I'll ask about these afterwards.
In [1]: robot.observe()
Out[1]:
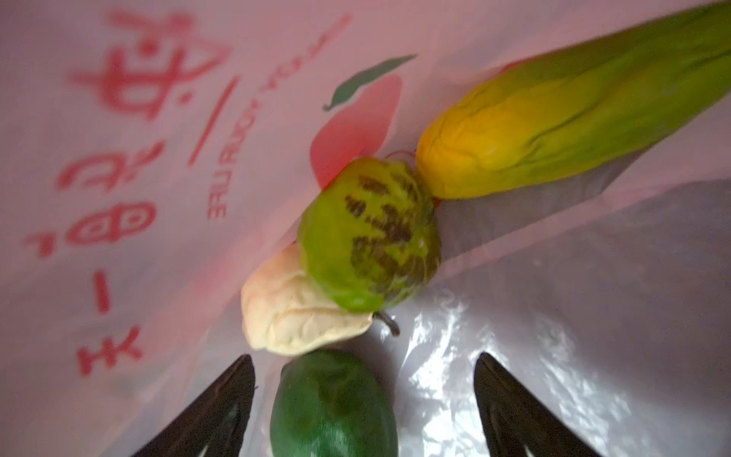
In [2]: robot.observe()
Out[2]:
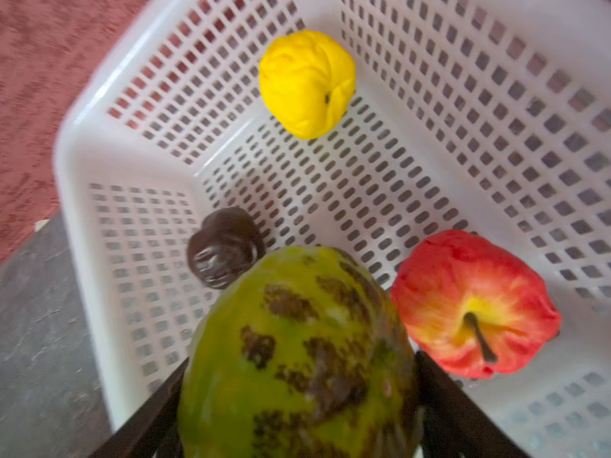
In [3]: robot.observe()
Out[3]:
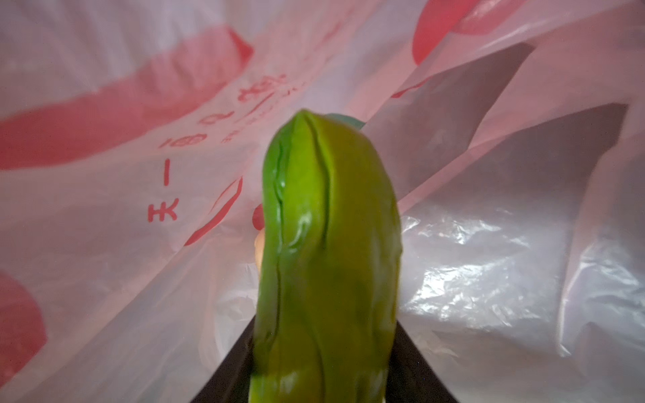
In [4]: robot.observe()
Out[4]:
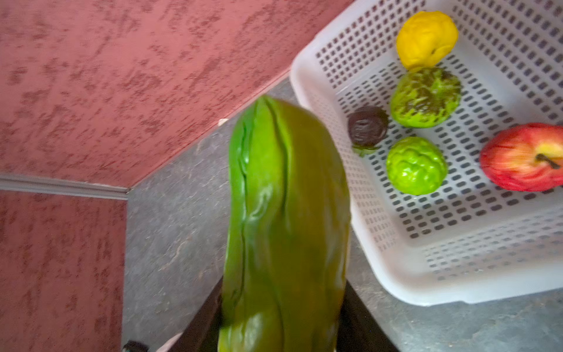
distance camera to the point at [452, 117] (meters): 0.282
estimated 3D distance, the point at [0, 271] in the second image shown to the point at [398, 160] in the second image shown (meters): 0.609
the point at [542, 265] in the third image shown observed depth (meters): 0.144
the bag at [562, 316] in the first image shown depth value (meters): 0.125
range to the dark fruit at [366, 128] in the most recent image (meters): 0.289
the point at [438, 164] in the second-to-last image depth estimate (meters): 0.173
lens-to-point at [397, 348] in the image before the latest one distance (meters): 0.067
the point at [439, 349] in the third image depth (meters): 0.178
